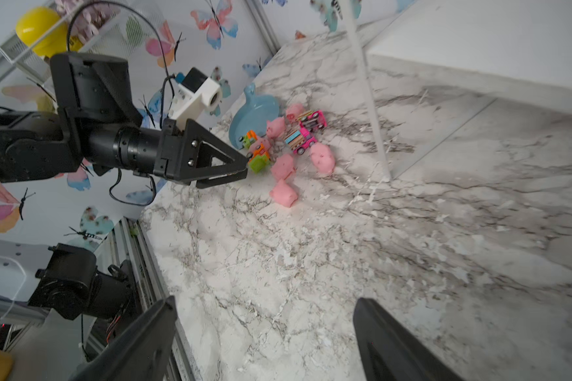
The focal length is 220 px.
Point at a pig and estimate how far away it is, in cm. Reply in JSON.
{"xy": [321, 155], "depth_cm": 33.6}
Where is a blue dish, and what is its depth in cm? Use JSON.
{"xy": [260, 109], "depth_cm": 56.4}
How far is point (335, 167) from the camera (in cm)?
34.3
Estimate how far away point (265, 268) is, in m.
0.312
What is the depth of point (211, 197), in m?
0.481
